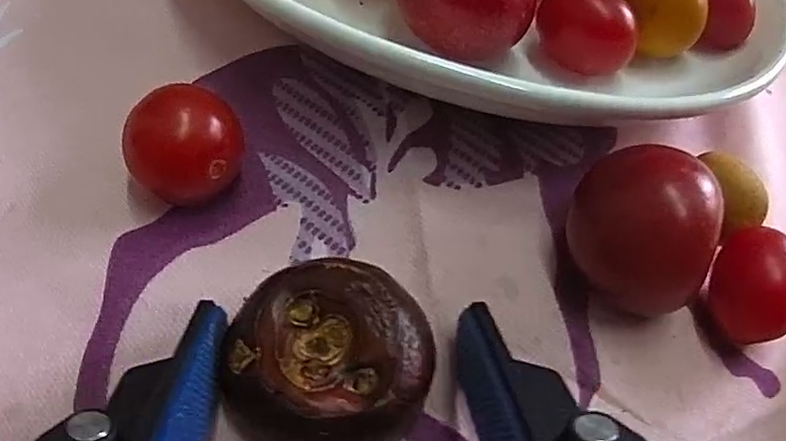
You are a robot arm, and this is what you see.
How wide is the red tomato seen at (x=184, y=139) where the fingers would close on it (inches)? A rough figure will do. 1
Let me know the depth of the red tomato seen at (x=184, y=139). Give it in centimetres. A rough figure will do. 13
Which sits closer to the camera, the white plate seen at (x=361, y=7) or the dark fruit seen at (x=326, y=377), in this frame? dark fruit
